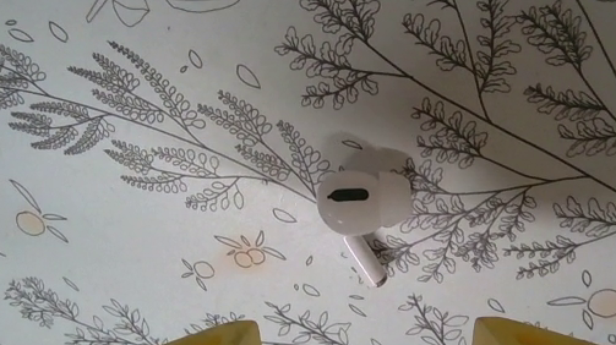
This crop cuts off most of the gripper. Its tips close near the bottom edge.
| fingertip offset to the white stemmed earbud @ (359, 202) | 1 mm left / 16 mm up / 25 mm forward. |
